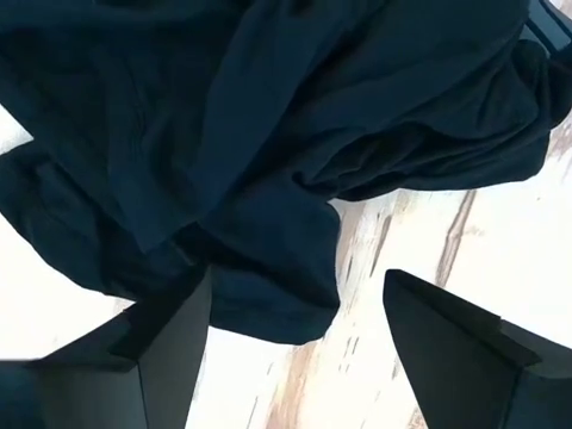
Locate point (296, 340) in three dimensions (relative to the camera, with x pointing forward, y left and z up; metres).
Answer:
(0.204, -0.005, -0.067)

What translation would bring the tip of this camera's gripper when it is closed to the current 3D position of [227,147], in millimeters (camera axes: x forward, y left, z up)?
(26, 25, 43)

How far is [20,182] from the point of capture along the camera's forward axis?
0.532 feet

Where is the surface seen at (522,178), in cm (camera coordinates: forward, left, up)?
(17.9, -10.7, 1.6)

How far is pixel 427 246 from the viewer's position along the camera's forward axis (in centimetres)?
21.2

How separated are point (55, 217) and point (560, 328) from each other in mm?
290

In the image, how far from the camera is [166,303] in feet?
0.25

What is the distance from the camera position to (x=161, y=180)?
14.3 cm

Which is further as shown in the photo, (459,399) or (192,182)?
(192,182)

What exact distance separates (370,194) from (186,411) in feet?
0.41

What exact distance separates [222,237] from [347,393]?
0.468 feet

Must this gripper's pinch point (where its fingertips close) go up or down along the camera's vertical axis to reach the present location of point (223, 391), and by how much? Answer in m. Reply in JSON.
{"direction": "down", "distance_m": 0.090}

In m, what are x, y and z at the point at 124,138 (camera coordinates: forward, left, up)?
(0.143, 0.062, 0.029)

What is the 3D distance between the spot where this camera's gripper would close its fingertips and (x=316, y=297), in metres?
0.09

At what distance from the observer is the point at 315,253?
17.9 cm

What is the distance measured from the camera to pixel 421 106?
141 millimetres

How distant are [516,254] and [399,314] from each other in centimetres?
16.0

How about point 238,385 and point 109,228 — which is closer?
point 109,228

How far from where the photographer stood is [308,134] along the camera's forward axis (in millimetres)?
143

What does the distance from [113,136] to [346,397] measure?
0.20 meters

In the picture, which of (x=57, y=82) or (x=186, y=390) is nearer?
(x=186, y=390)

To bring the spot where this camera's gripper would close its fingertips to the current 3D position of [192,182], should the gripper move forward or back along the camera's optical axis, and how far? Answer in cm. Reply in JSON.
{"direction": "forward", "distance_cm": 3.3}

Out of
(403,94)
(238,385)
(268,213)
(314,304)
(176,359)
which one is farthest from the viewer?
(238,385)

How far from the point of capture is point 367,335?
229mm

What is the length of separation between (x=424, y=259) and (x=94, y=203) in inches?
6.70

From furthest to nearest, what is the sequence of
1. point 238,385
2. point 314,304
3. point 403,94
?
point 238,385
point 314,304
point 403,94

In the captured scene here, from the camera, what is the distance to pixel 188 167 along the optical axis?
0.461 ft
